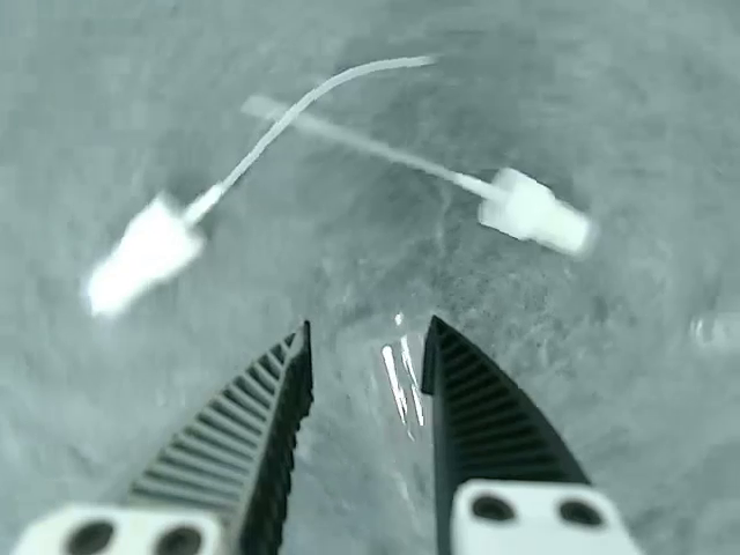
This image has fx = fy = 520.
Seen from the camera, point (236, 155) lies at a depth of 17.5 cm.
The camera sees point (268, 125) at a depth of 17.3 cm.
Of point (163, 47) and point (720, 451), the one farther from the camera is point (720, 451).
